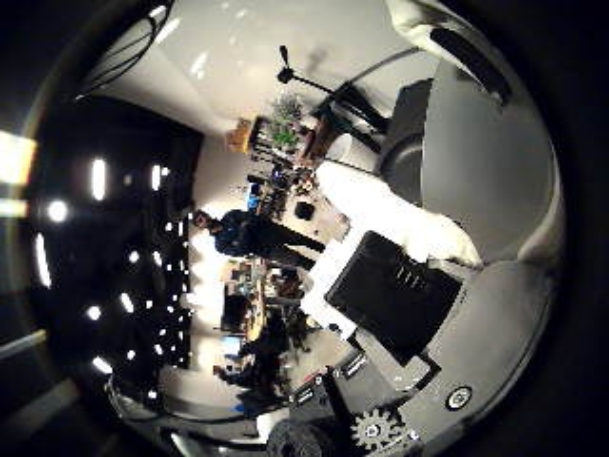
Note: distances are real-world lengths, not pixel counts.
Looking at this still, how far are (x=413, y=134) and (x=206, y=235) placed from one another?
695.1 centimetres

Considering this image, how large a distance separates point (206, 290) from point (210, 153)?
615.2cm

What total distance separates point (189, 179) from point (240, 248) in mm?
5781

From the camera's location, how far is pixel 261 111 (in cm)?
145.7

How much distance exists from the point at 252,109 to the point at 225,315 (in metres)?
3.125

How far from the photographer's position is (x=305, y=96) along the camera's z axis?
901mm

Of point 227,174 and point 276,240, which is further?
point 227,174

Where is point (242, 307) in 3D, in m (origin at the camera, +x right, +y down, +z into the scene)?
(-1.050, 1.424, 2.202)

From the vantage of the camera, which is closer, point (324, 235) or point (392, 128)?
point (392, 128)

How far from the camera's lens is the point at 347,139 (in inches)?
36.89

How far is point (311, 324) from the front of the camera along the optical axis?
142.4 centimetres

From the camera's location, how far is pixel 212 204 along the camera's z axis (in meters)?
5.475

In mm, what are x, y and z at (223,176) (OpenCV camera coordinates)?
(-3301, -2025, 5404)

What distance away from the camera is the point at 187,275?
215.34 inches

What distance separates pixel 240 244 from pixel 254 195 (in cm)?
398.6

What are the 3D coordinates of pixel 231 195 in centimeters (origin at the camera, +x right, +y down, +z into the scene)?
(-300.3, -124.4, 563.3)

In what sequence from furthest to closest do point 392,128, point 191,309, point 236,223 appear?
point 191,309 > point 236,223 > point 392,128

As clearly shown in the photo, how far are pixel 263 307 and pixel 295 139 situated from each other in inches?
70.19

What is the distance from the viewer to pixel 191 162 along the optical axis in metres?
4.638

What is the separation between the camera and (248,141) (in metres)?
1.879

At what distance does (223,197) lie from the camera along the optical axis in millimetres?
5569

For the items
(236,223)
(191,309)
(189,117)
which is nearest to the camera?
(236,223)

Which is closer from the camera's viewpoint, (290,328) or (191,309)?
(290,328)
